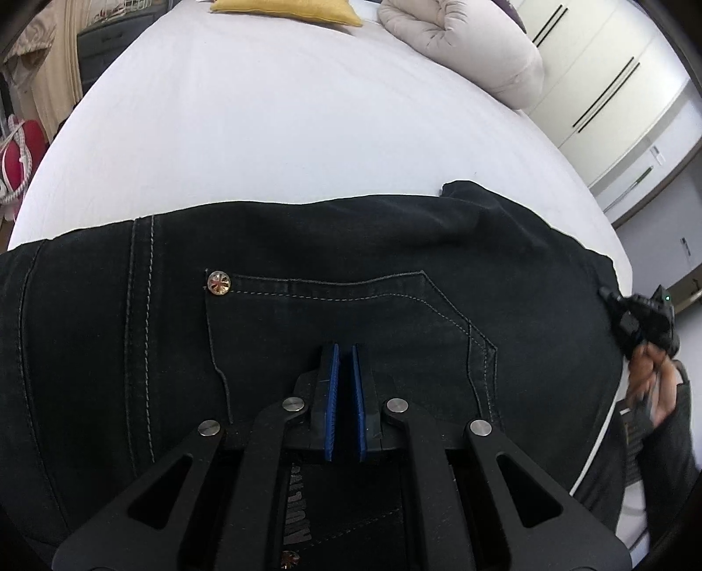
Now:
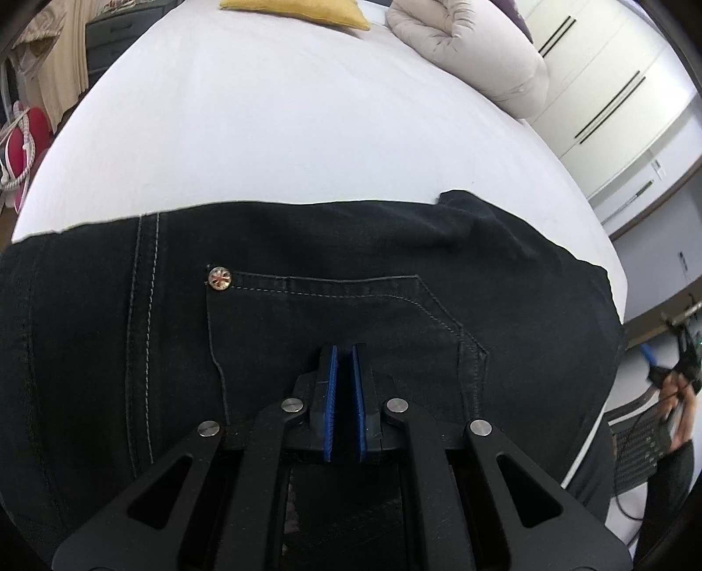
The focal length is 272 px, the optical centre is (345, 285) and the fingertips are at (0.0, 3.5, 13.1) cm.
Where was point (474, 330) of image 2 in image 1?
[482, 327]
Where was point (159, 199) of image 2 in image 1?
[158, 200]
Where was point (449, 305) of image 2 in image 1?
[456, 302]
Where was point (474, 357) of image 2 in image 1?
[483, 353]
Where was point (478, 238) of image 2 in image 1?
[484, 230]
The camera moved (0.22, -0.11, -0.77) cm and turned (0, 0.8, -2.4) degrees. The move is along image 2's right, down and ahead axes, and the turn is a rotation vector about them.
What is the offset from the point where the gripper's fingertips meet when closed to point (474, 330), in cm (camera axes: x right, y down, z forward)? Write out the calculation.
Same point in image 1: (482, 327)
Lens distortion: too large to triangulate
Estimated depth ≈ 16.1 cm
Right of the camera ≈ 8.4 cm
Down from the camera ≈ 3.0 cm
From the fingertips = (right, down, depth) - fingertips = (8.4, 3.0, 16.1) - (0.0, 3.5, 13.1) = (8.4, -0.5, 3.0) cm
Between the fingers? no
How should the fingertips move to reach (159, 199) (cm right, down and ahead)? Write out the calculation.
Same point in image 1: (158, 200)
Lens distortion: too large to triangulate
Estimated depth ≈ 14.5 cm
Right of the camera ≈ -12.5 cm
Down from the camera ≈ -5.8 cm
From the fingertips = (right, down, depth) - fingertips = (-12.5, -5.8, 14.5) - (0.0, 3.5, 13.1) = (-12.5, -9.3, 1.4) cm
Between the fingers? no
